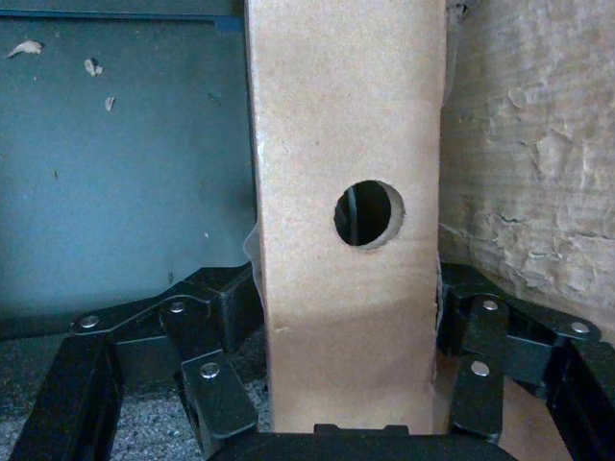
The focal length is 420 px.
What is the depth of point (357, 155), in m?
0.115
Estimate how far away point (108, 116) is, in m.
0.241
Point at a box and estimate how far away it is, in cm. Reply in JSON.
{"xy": [343, 143], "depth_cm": 11.4}
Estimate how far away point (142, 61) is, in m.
0.238
